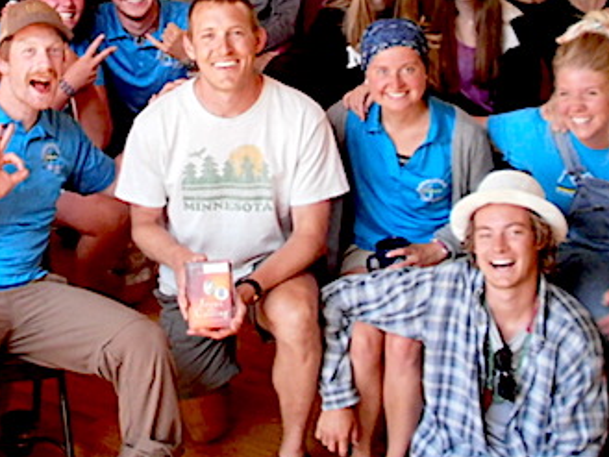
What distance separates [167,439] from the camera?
353 cm

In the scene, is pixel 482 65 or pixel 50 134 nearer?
pixel 50 134

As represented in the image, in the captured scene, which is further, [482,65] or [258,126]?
[482,65]

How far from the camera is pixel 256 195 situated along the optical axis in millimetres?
3783

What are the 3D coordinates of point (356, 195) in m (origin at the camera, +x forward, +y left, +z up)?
(4.02, -0.13, 0.09)

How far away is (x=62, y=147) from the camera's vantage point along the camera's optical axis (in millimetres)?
3728

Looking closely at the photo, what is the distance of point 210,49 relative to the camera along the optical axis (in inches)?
145

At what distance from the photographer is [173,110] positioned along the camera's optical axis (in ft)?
12.4

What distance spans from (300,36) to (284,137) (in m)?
1.71

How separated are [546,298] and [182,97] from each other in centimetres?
101

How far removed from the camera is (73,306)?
359 centimetres

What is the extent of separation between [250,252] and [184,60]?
953mm

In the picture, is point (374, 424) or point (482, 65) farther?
point (482, 65)

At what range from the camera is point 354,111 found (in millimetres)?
3970

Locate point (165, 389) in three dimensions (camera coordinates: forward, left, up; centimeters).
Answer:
(351, 31, -36)

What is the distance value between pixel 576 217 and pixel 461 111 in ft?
1.25

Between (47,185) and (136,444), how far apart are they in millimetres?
654

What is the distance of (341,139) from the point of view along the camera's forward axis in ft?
13.2

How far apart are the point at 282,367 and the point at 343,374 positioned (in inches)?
5.8

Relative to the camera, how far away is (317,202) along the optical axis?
12.4 ft

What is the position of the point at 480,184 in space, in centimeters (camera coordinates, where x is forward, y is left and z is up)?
(385, -42, 11)
